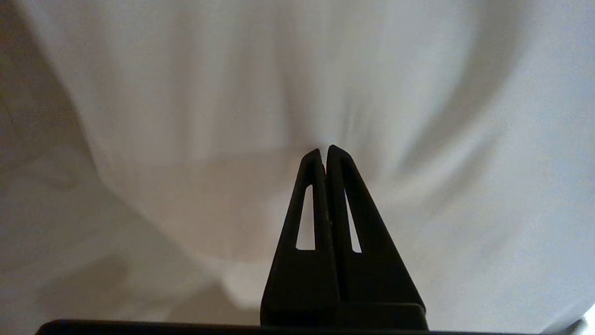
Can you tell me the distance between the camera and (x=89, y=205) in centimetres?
59.3

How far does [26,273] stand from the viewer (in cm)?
57.2

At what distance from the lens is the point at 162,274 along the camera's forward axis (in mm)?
614

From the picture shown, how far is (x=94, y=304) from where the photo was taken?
1.973ft

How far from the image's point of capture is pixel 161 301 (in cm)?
61.8

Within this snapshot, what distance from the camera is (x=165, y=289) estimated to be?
24.46 inches

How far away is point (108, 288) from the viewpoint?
598 mm

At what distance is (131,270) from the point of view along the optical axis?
0.60 m
